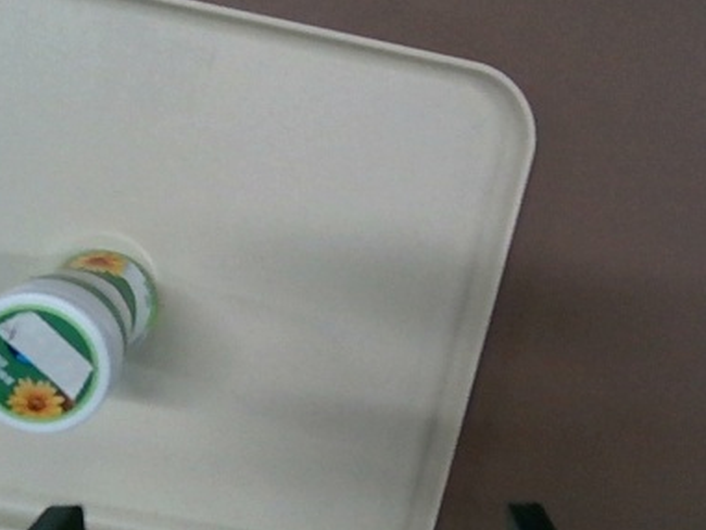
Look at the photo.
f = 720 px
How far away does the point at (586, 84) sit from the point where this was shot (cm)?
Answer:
32.7 cm.
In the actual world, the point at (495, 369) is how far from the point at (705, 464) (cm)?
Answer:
12.7 cm.
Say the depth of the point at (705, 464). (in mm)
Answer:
375 mm.
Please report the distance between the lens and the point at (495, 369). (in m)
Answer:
0.358 m.
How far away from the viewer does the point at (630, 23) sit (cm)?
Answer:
32.2 cm.
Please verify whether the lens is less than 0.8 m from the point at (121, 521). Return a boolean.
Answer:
True
